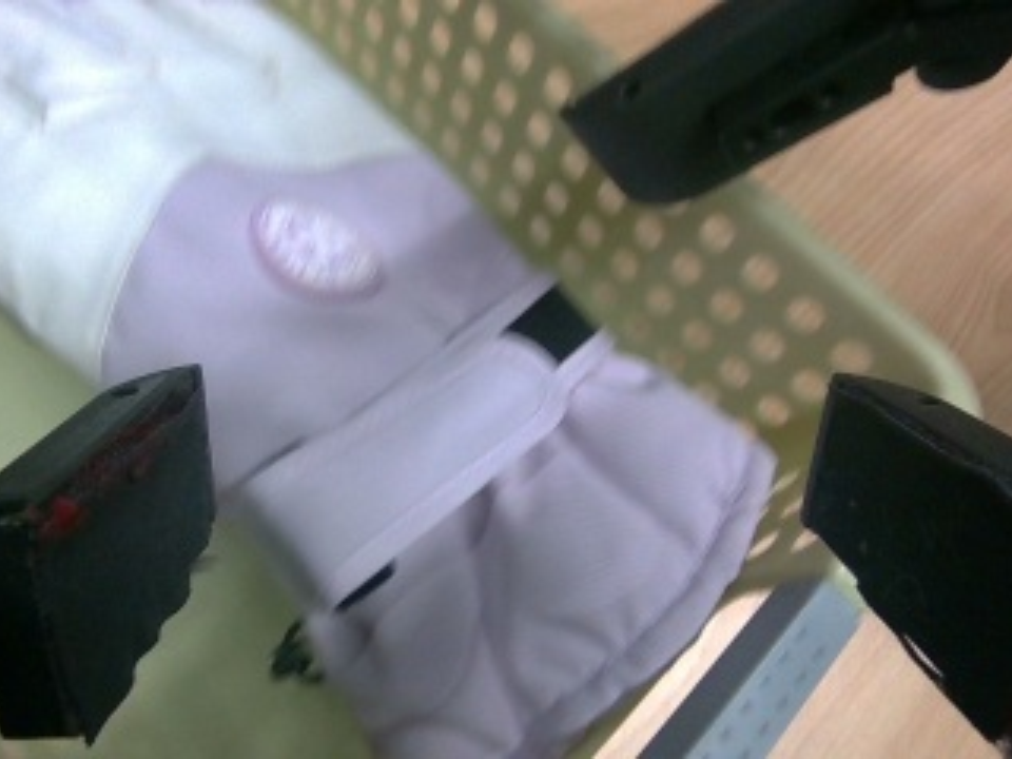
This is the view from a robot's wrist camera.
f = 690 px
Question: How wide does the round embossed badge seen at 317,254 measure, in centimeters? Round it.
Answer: 3 centimeters

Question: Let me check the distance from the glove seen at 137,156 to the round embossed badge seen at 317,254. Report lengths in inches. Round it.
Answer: 2 inches

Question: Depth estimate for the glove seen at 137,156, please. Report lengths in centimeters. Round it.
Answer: 15 centimeters

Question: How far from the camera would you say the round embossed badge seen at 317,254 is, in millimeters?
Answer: 147 millimeters

